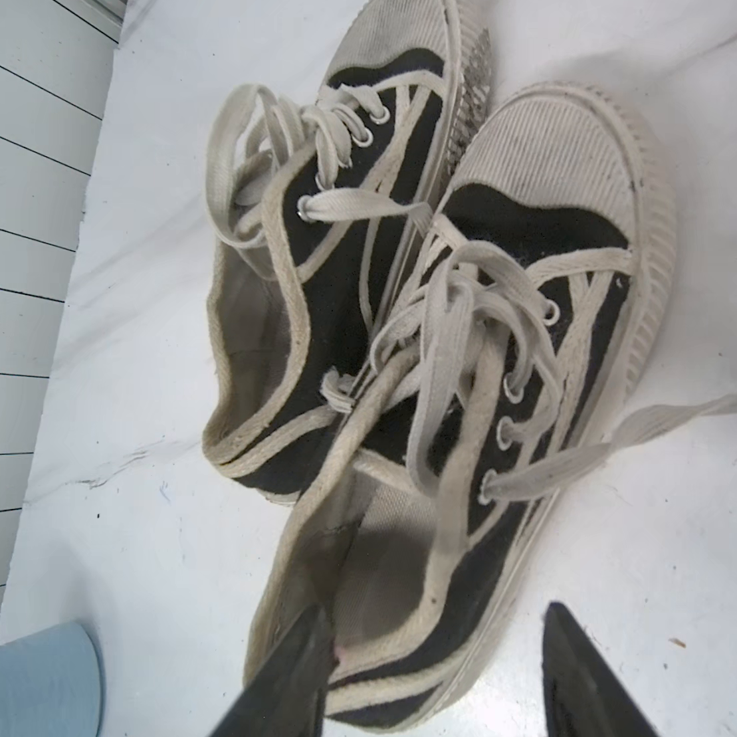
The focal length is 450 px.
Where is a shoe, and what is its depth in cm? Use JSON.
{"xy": [512, 344], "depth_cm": 13.8}
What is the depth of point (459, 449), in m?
0.127
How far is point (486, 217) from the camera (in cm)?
17.2
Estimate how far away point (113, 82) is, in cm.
47.1
